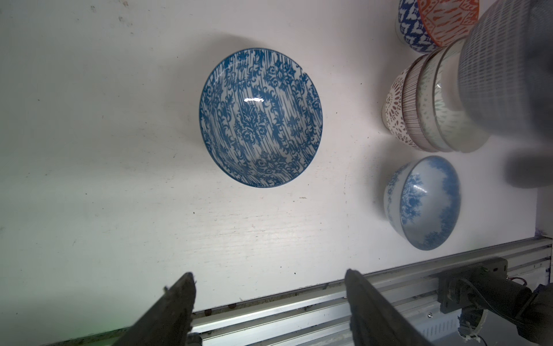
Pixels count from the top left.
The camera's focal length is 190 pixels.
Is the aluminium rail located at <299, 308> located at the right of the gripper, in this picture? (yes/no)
yes

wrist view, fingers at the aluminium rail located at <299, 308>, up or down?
In the gripper's camera frame, the direction toward the aluminium rail located at <299, 308> is down.

